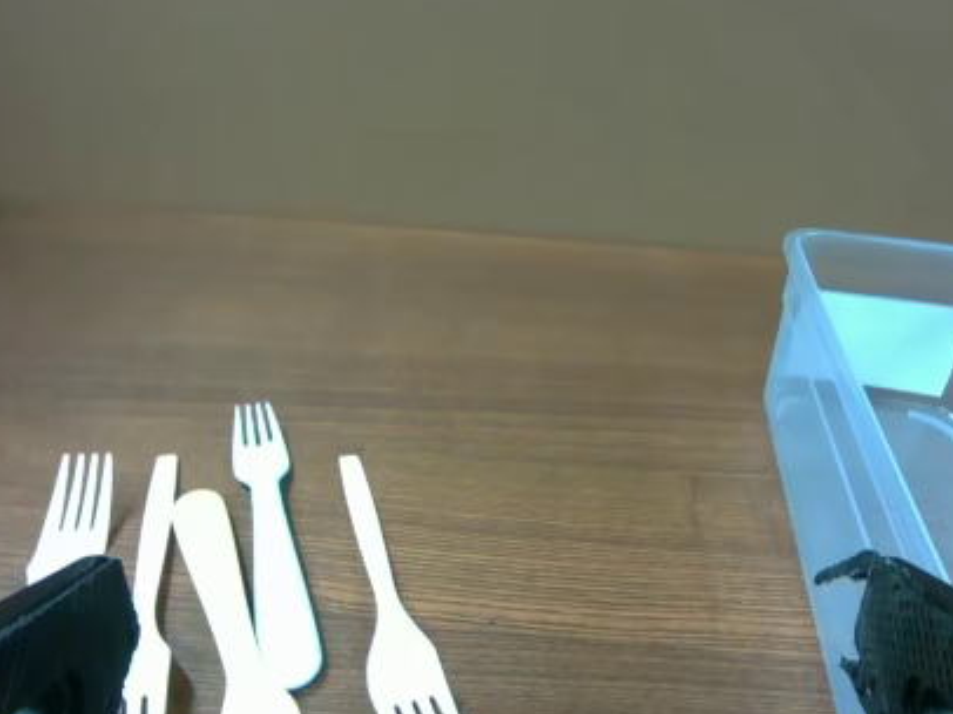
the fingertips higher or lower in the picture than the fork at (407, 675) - Higher.
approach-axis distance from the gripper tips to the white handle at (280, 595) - 146 mm.
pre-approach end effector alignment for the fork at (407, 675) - Left: 32 mm, down: 158 mm.
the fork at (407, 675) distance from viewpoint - 269 mm.
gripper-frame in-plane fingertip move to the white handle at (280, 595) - Left: 84 mm, down: 150 mm.
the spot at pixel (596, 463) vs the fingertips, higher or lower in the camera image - Higher.
